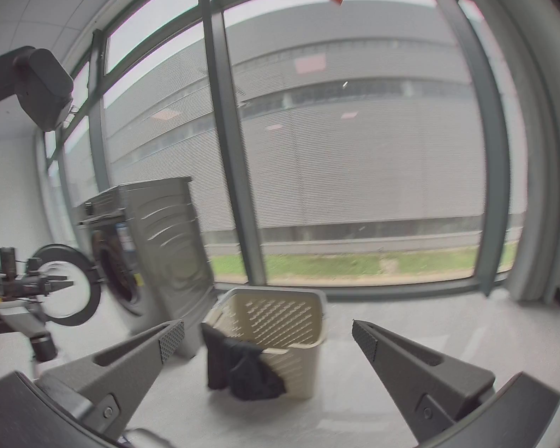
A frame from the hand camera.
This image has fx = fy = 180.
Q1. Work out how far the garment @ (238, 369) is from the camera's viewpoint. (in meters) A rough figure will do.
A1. 0.41

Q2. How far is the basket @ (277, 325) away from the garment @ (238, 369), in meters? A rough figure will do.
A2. 0.32

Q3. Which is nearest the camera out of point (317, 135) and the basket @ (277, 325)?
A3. basket @ (277, 325)

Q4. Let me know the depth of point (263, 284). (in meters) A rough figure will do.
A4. 1.15

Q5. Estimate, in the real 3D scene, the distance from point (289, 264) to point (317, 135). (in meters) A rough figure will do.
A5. 0.77

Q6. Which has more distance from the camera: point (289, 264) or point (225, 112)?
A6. point (289, 264)

